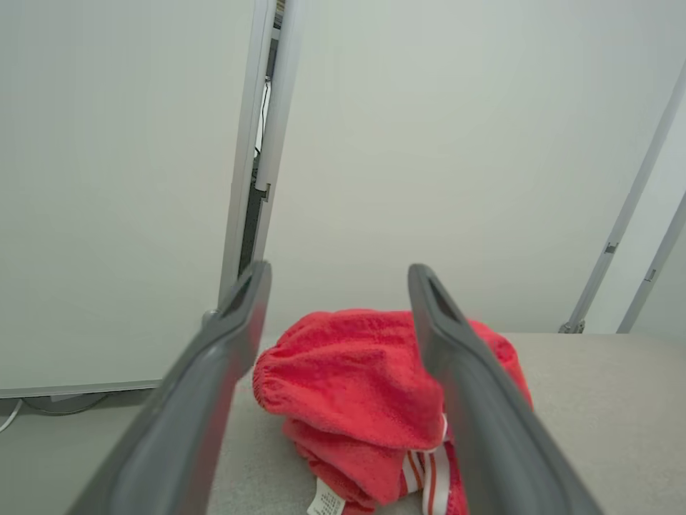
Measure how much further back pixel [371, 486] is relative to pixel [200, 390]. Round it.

0.14 m.

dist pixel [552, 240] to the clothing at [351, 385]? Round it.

0.93 m.

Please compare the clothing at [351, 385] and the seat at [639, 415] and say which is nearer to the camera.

The clothing.

